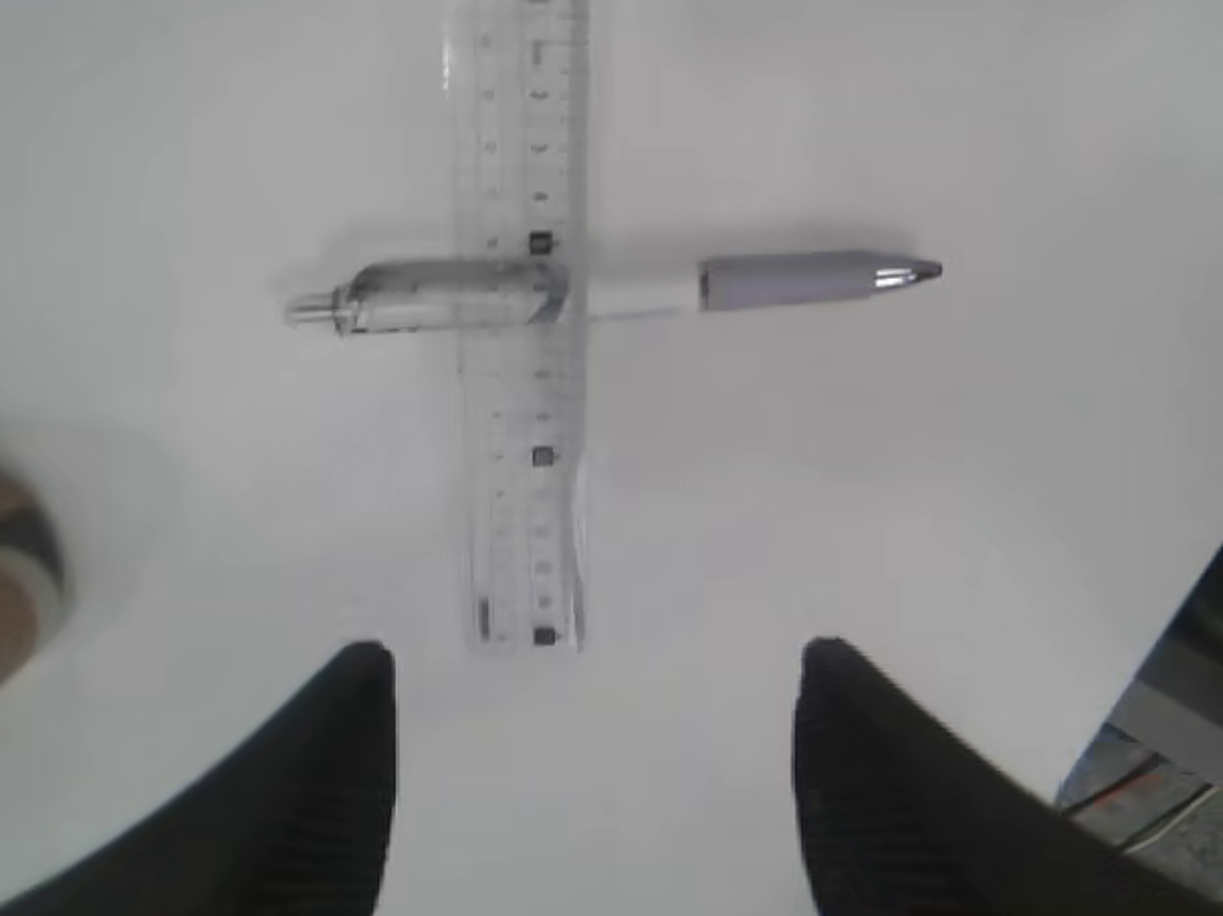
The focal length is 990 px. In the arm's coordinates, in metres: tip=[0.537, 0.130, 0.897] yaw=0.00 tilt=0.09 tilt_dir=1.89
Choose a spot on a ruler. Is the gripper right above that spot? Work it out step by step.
Ruler: at (517, 51)
Spot straight below the gripper: (605, 438)
Gap right in the picture ~ -0.020 m
Gap up in the picture ~ 0.087 m
Picture right, in the arm's axes = (cos(yaw), sin(yaw)) = (cos(0.00), sin(0.00)) = (1.000, 0.000)
Picture up, in the arm's axes = (-sin(yaw), cos(yaw)) = (0.000, 1.000)
Move = gap right * picture right + gap up * picture up = -0.020 * (1.000, 0.000) + 0.087 * (0.000, 1.000) = (-0.020, 0.087) m
Goal = tip + move = (0.537, 0.130) + (-0.020, 0.087) = (0.517, 0.217) m
Length of the move = sqrt((-0.020)**2 + 0.087**2) = 0.089 m
Lined up (within 0.02 m)? 0.089 >= 0.02, so no
